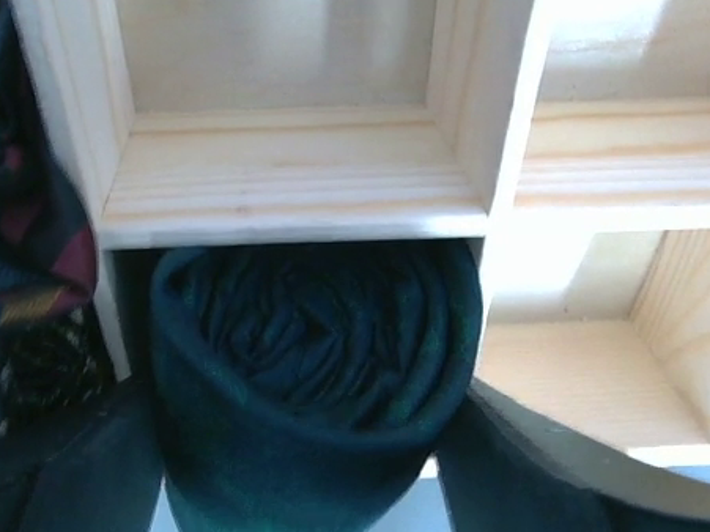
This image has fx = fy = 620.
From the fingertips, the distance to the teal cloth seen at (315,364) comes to 3.5 cm.
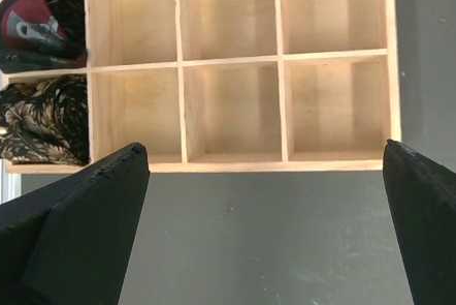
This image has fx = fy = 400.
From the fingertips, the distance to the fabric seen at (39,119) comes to 21.5 cm.
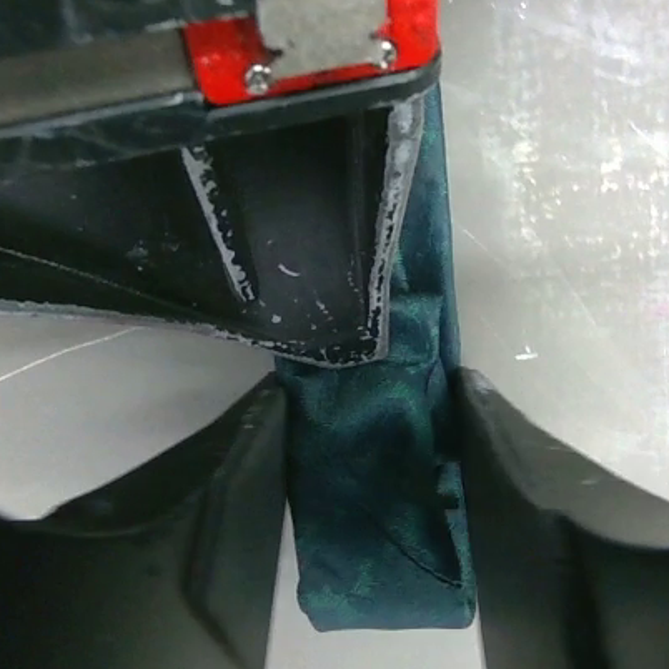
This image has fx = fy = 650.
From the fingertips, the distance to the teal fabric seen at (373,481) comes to 2.3 cm.
